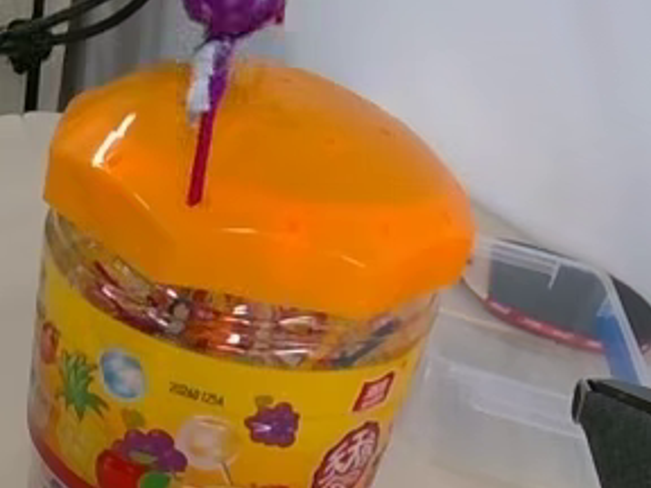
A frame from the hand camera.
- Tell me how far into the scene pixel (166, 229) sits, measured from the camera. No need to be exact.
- 258 millimeters
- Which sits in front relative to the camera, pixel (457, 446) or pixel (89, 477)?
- pixel (89, 477)
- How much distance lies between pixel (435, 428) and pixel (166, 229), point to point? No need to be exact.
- 294 millimeters
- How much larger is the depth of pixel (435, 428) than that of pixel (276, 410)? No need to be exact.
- 227 millimeters
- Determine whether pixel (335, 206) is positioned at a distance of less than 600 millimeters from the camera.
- yes
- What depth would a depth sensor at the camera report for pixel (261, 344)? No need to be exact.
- 271 millimeters
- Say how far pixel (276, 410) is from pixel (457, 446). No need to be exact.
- 245 millimeters
